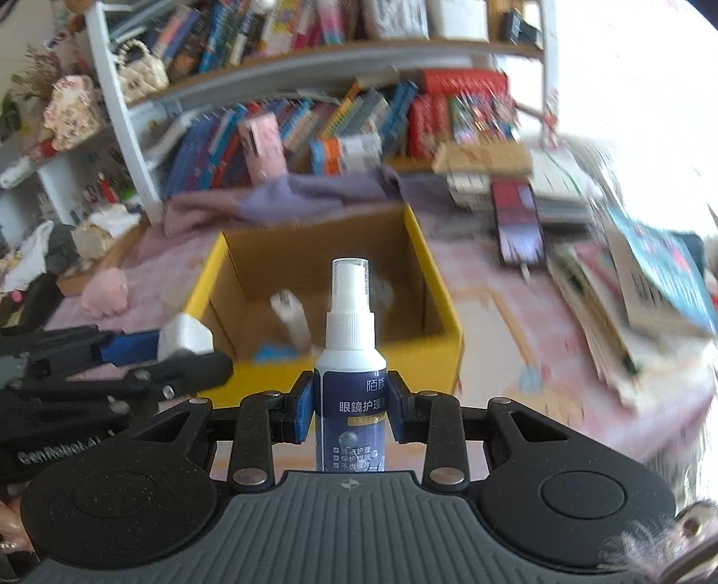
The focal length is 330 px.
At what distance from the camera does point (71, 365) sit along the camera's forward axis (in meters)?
0.134

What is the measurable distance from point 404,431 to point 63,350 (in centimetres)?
17.5

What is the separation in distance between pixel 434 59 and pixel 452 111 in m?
0.178

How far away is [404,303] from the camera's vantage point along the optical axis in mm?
413

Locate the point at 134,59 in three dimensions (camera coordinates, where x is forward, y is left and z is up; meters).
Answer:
(0.480, 0.466, 0.522)

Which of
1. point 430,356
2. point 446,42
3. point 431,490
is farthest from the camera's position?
point 446,42

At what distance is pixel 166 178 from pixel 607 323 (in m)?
0.958

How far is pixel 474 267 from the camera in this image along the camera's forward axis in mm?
467

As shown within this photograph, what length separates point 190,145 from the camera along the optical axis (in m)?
0.679

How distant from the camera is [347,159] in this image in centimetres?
66.8

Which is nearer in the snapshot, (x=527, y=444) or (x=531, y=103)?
(x=527, y=444)

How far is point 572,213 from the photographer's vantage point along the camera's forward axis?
1.521ft

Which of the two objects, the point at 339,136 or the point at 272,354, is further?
the point at 339,136

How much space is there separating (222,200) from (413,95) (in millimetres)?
469

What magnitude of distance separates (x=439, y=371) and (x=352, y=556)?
224mm

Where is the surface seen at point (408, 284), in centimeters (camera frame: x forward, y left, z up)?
(42.4, -7.8, 1.9)

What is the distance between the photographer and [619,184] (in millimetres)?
669

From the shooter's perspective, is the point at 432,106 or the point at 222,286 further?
the point at 432,106

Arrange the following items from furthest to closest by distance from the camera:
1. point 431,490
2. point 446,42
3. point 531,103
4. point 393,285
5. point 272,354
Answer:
point 531,103 > point 446,42 > point 393,285 > point 272,354 > point 431,490

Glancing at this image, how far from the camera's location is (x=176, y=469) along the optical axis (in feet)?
0.173

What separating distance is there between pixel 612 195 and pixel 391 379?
3.056ft

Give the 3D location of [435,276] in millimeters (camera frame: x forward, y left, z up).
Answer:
(286, -76, 19)

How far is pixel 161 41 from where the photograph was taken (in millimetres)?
480
